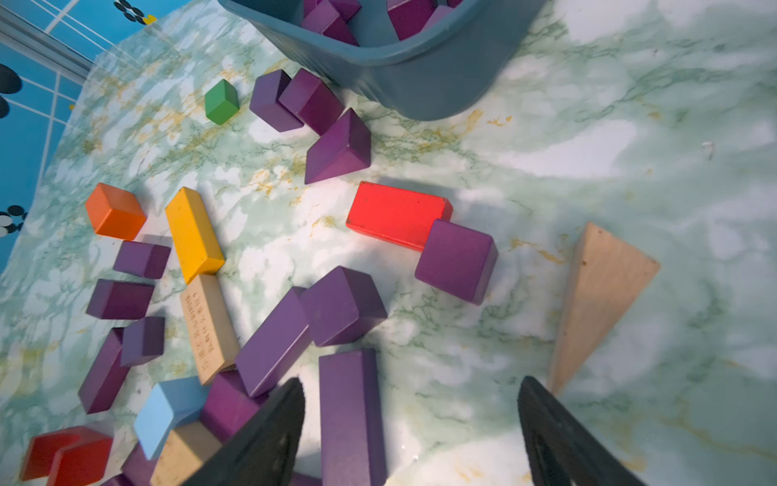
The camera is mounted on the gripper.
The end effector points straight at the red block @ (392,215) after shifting 1 centimetre left and 3 centimetres up.
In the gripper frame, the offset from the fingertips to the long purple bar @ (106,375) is 24 centimetres left, 10 centimetres down and 9 centimetres forward.
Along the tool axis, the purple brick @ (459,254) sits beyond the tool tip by 4 centimetres.
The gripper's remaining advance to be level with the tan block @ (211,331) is 8 centimetres.
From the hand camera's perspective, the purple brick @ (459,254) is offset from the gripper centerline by 3 centimetres up.
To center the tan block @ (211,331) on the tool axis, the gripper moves 13 centimetres left and 5 centimetres down.
